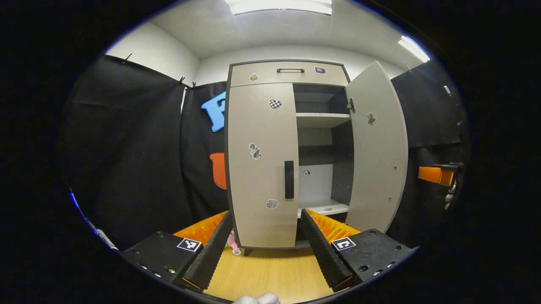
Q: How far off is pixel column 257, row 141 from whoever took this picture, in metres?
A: The depth is 0.453 metres.
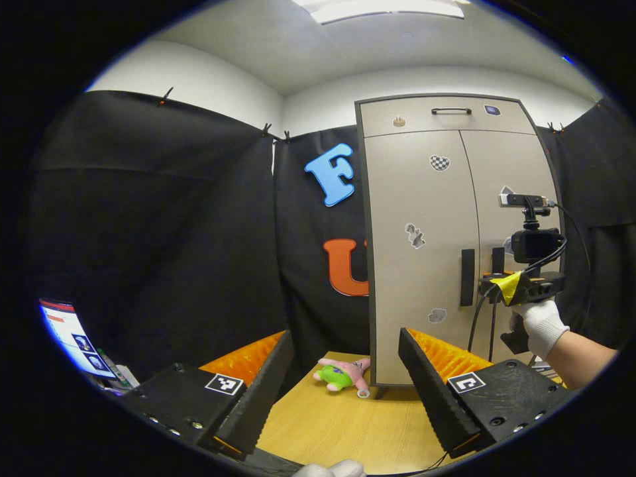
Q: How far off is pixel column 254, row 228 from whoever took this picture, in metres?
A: The depth is 0.952 metres.
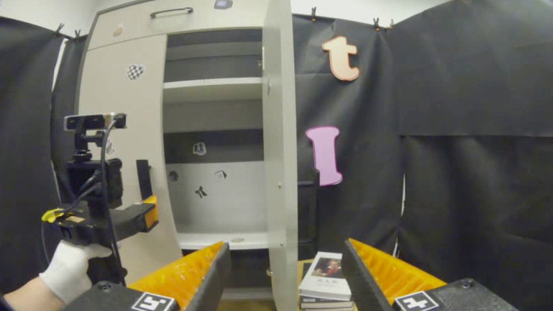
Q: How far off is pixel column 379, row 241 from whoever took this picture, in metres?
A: The depth is 1.202 metres.
